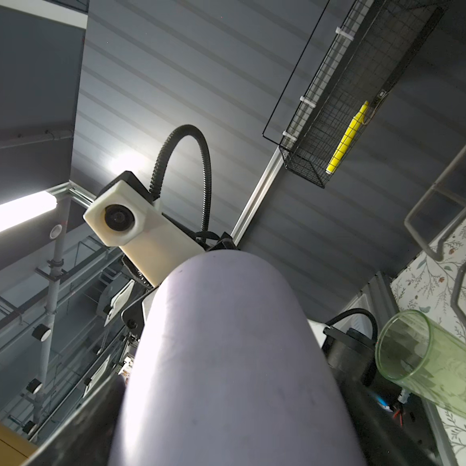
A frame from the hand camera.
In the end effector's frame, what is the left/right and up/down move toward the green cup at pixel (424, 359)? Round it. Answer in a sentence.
The sideways and vertical offset from the gripper's axis to the green cup at pixel (424, 359) is 0.20 meters to the right and 0.14 meters down.
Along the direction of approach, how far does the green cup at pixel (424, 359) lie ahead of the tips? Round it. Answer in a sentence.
Along where the gripper points, the separation between its tips and the green cup at pixel (424, 359) is 0.13 meters.
